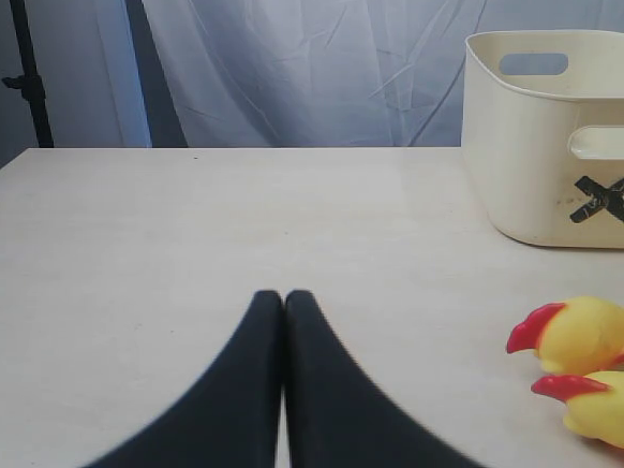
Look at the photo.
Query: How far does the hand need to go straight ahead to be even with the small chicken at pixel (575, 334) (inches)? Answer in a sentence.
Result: The approach depth from the fingertips to the small chicken at pixel (575, 334) is about 6.7 inches.
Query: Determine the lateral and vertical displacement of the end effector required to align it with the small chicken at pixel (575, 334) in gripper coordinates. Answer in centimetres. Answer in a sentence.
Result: The sideways and vertical offset from the gripper's axis to the small chicken at pixel (575, 334) is 17.6 centimetres right and 12.4 centimetres down.
